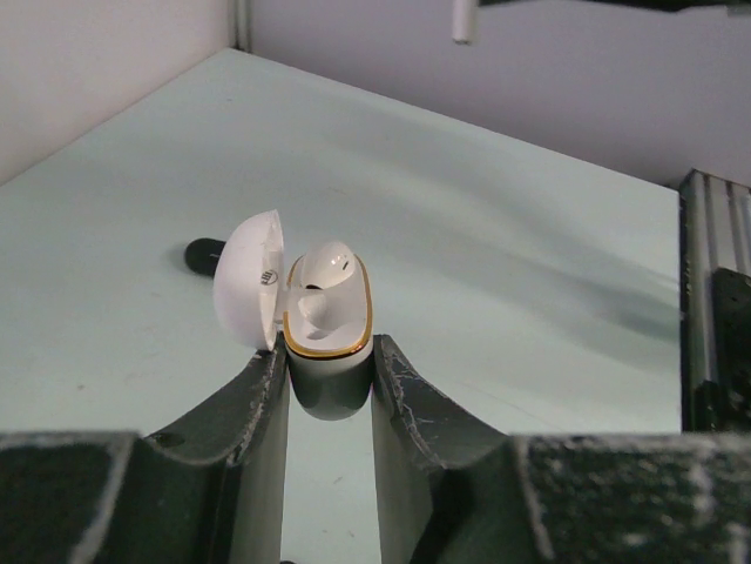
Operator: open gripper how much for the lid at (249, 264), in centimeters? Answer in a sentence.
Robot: From the image, the width of the lid at (249, 264) is estimated at 1.8 centimeters.
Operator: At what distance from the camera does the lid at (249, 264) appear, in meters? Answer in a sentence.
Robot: The camera sees the lid at (249, 264) at a depth of 0.129 meters.
